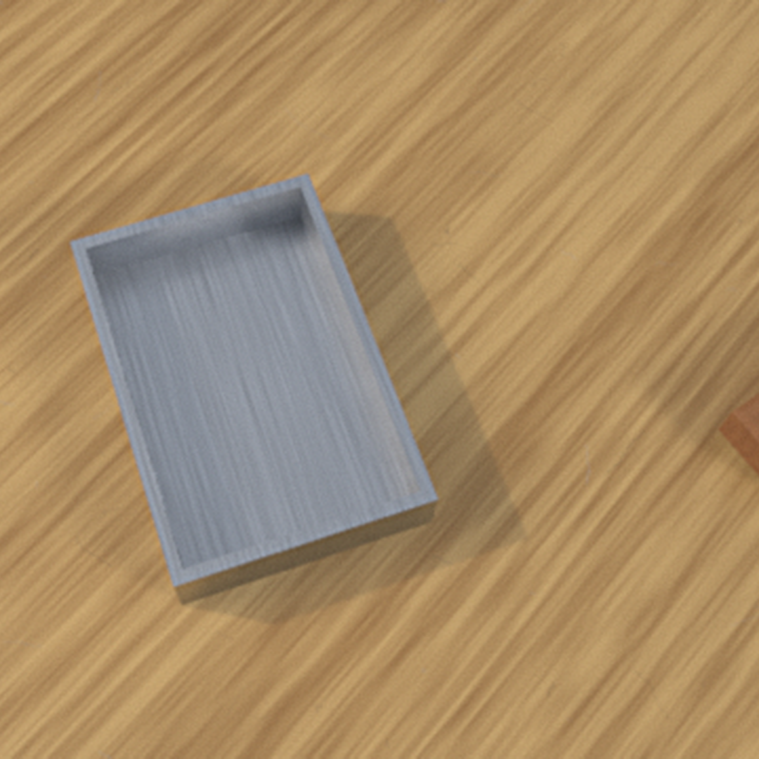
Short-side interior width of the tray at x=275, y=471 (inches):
2.1
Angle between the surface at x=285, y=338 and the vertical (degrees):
90
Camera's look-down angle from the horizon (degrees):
66
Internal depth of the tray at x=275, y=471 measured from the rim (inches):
0.5
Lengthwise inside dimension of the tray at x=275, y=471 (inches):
3.2
